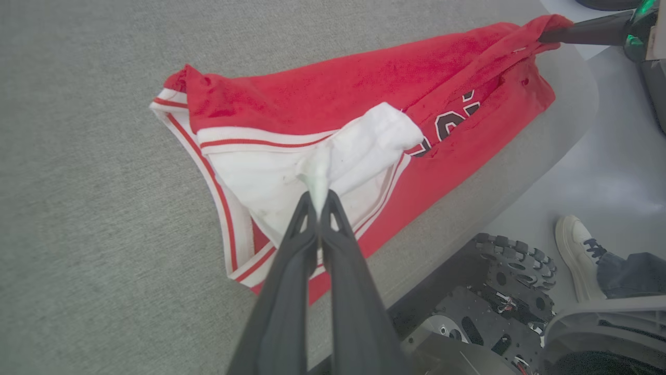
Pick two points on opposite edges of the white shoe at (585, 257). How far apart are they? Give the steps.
True span ~ 10.2 cm
Opposite edges: (567, 264), (604, 250)
Span in pixels = sqrt((604 - 567)**2 + (264 - 250)**2) = 40 px
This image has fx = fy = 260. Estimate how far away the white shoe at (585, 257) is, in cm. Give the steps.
Depth = focal length * true span / span in pixels = 260 * 10.2 / 40 = 66.3 cm
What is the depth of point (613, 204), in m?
0.931
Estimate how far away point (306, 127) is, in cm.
21.5
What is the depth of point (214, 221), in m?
0.184
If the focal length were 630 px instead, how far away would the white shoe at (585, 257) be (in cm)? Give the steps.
Depth = focal length * true span / span in pixels = 630 * 10.2 / 40 = 160.7 cm
